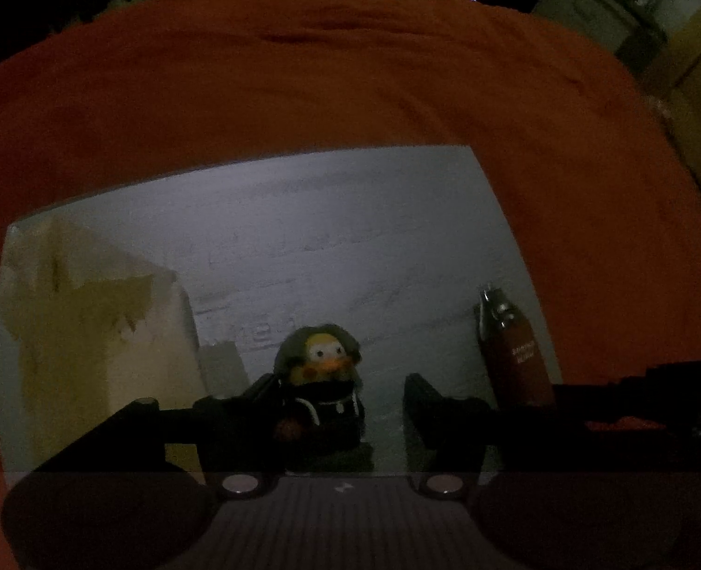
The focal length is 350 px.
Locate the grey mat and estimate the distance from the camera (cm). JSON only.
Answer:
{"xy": [346, 236], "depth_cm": 20.5}

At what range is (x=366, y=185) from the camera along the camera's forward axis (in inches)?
8.77

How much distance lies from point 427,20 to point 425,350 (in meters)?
0.475

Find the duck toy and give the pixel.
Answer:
(320, 386)

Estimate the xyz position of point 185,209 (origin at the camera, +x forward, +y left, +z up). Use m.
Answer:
(0.195, 0.102, 0.047)

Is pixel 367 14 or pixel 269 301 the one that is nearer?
pixel 269 301

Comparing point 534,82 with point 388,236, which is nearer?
point 388,236

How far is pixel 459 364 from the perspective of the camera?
184mm

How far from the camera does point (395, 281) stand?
199mm

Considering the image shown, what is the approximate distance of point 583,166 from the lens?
328 millimetres

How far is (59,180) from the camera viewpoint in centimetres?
22.7

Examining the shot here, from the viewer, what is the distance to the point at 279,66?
1.004 ft

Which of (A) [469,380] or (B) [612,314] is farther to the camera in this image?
(B) [612,314]

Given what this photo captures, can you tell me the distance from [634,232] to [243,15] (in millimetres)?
561

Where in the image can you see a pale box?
(90,312)

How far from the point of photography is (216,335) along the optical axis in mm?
171

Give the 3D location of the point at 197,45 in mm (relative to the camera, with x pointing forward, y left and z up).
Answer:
(310, 179, 284)

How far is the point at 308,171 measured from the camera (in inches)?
8.68

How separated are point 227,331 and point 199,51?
0.338m

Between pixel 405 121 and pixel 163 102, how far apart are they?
0.236 meters
